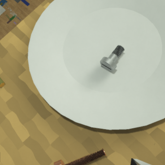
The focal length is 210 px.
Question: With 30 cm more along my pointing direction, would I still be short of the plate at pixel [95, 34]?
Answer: No.

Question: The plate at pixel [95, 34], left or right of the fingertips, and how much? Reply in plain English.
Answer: The lateral offset of the plate at pixel [95, 34] from the gripper fingertips is 5.4 cm to the right.

